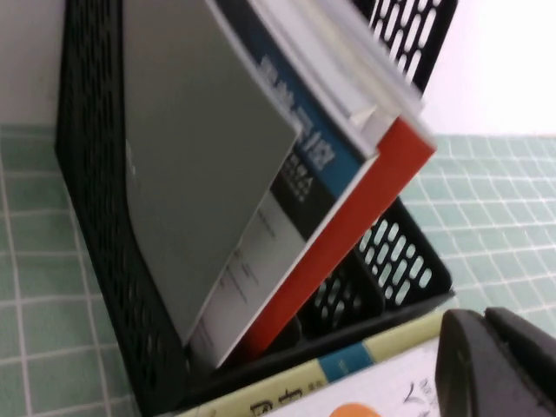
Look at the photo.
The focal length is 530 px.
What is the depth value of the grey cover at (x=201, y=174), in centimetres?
23.7 cm.
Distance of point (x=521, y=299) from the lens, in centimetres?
62.4 cm.
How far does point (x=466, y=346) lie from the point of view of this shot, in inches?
3.8 in.
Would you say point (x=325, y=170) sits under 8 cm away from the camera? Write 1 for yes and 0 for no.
0
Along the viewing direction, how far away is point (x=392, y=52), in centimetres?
45.2 cm.
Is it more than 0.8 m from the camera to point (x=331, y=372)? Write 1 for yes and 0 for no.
0
